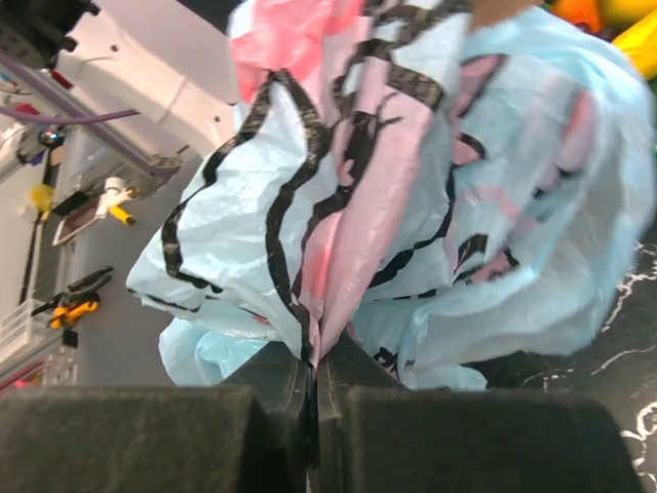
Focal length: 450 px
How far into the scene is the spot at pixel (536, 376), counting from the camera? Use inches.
15.4 inches.
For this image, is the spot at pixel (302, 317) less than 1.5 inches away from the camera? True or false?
False.
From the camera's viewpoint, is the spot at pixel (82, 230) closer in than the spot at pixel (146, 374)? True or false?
False.
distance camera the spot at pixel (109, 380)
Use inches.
26.3 inches.
